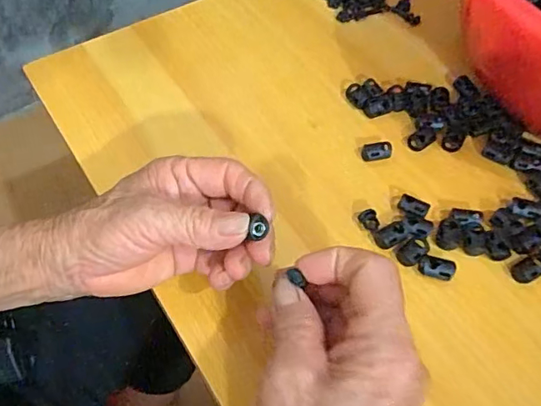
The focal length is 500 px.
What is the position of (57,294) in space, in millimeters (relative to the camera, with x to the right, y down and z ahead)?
(-127, 55, 287)

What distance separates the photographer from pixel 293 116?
399 millimetres

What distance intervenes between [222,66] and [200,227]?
203mm

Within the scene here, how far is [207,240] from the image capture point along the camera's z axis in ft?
0.864

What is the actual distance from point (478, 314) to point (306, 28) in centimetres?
28.1

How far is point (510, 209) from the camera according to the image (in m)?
0.353

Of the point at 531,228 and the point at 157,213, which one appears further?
the point at 531,228

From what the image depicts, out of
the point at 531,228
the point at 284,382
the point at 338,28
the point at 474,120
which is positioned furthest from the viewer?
the point at 338,28

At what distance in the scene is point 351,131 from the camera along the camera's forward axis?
0.394 metres

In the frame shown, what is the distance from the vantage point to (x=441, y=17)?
18.69 inches

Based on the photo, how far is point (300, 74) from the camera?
425 millimetres

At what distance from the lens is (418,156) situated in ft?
1.255

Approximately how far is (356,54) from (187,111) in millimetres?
156

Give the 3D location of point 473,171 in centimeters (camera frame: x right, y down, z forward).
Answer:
(14.3, -2.2, 37.4)

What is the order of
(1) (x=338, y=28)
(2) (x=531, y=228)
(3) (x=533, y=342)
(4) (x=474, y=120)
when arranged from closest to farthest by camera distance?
(3) (x=533, y=342) < (2) (x=531, y=228) < (4) (x=474, y=120) < (1) (x=338, y=28)

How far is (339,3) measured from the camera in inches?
19.06

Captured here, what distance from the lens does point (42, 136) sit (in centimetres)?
106.2

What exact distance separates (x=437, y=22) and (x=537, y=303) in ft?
0.886

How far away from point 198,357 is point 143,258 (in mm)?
69

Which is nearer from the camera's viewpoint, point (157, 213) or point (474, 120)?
point (157, 213)

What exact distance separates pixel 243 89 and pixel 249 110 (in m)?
0.021

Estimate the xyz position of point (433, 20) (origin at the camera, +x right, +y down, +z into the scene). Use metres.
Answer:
(0.143, -0.162, 0.473)
